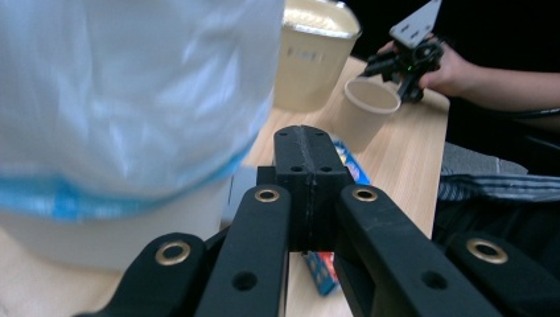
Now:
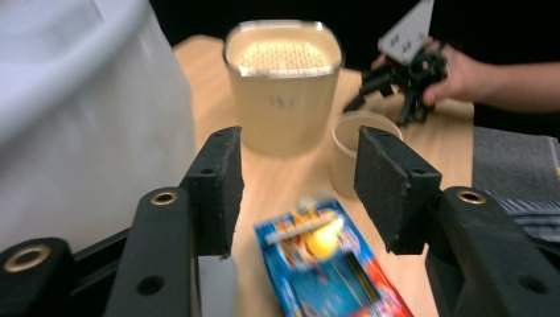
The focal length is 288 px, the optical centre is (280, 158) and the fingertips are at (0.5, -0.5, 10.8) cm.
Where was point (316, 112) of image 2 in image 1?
[328, 75]
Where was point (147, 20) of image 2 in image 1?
out of view
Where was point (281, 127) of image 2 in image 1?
[297, 81]
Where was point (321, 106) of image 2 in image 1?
[334, 69]
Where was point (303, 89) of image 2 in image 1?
[321, 48]
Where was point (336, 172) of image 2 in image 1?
[340, 125]
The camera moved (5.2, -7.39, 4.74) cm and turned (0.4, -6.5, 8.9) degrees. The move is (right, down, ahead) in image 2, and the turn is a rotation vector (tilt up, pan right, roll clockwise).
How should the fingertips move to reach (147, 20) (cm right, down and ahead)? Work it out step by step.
Match in image 1: out of view, so can't triangulate
Depth: about 11.4 cm
Right of the camera = (x - centre x) * depth / focal length = (147 - 280) * 11.4 / 288 = -5.3 cm
Down from the camera = (y - centre y) * depth / focal length = (20 - 158) * 11.4 / 288 = -5.5 cm
Offset = (right, down, depth) - fingertips = (-5.3, -5.5, 11.4) - (0.5, -0.5, 10.8) = (-5.8, -5.0, 0.6) cm
Between the fingers? no
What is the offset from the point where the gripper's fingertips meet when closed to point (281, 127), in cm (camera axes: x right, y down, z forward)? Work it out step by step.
Match in image 1: (297, 81)
Lens distortion: small
Without the rotation = (297, 81) rotated by (-0.4, 6.5, -8.9) degrees = (318, 78)
Disparity in y = 78 - 127 = -49 px
Pixels from centre = 78 - 158 = -80 px
Depth = (focal length * move down - pixels from centre * move ahead) / disparity = (288 * (-7.39) - (-80) * 4.74) / (-49) = (-2128.32 - (-379.2)) / (-49) = -1749.12 / (-49) = 35.7 cm
Right of the camera = (x - centre x) * depth / focal length = (281 - 280) * 35.7 / 288 = 0.1 cm
Down from the camera = (y - centre y) * depth / focal length = (127 - 158) * 35.7 / 288 = -3.8 cm
Offset = (right, down, depth) - fingertips = (0.1, -3.8, 35.7) - (0.5, -0.5, 10.8) = (-0.4, -3.3, 24.9) cm
Between the fingers? no
